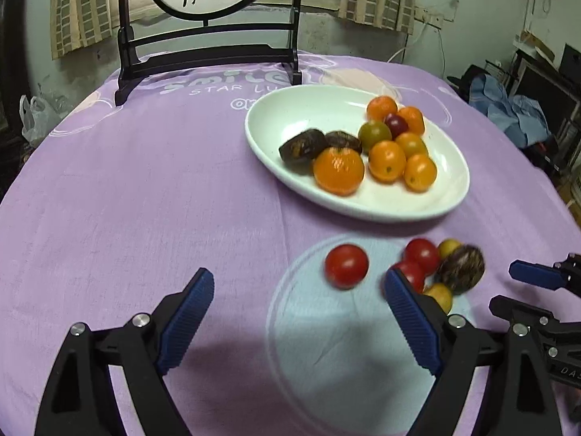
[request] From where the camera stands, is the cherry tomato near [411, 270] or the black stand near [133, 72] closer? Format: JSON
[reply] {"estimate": "cherry tomato"}
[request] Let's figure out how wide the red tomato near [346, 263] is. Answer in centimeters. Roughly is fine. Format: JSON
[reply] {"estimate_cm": 3}
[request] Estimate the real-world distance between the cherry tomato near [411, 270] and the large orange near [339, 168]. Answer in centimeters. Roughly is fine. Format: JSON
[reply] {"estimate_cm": 10}
